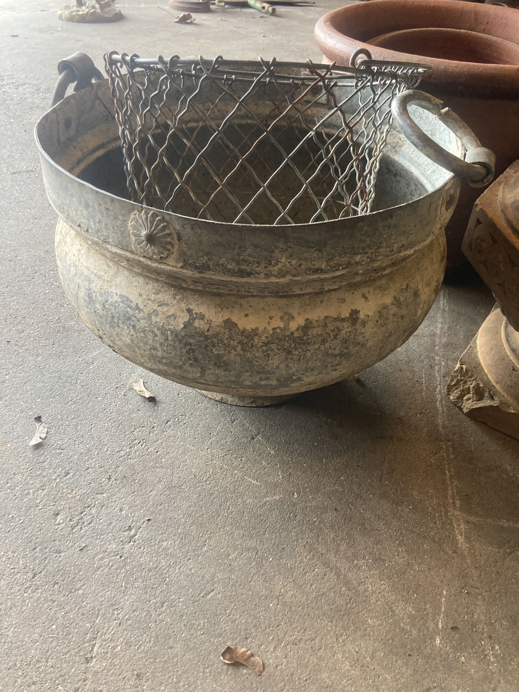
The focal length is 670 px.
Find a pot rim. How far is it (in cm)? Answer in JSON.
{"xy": [234, 225], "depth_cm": 65.1}
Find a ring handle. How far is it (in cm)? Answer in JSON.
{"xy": [437, 153], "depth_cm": 67.5}
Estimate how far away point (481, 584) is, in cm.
83.8
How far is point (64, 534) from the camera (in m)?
0.865
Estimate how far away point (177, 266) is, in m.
0.694
